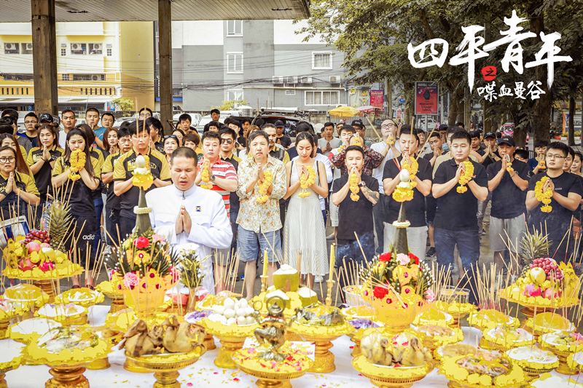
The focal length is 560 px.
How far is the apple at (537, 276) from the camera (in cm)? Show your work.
Edge pixels: (538, 266), (538, 284)
True span ~ 9.4 cm
Span in pixels = 284 - 266 = 18 px
Depth = focal length * true span / span in pixels = 560 * 9.4 / 18 = 292.4 cm
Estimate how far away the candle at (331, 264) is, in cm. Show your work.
Edge pixels: (333, 243), (331, 281)
True span ~ 17.4 cm
Span in pixels = sqrt((333 - 331)**2 + (281 - 243)**2) = 38 px
Depth = focal length * true span / span in pixels = 560 * 17.4 / 38 = 256.4 cm
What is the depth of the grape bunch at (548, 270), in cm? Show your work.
Edge pixels: (533, 259), (561, 280)
True span ~ 18.5 cm
Span in pixels = sqrt((561 - 533)**2 + (280 - 259)**2) = 35 px
Depth = focal length * true span / span in pixels = 560 * 18.5 / 35 = 296.0 cm
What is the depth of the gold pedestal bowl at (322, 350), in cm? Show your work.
Edge pixels: (289, 329), (352, 329)
True span ~ 26.6 cm
Span in pixels = 352 - 289 = 63 px
Depth = focal length * true span / span in pixels = 560 * 26.6 / 63 = 236.4 cm
